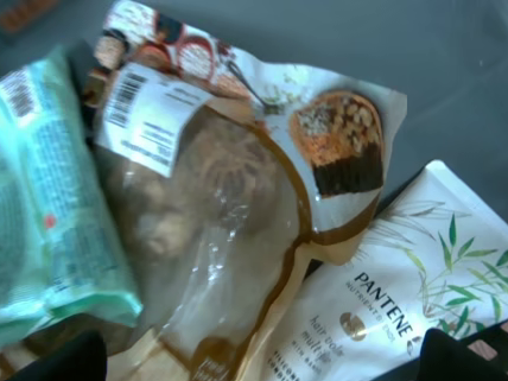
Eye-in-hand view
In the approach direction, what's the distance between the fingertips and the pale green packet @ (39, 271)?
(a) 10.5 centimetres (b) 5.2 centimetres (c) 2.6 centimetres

(b)

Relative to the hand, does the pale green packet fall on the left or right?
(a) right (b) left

(b)

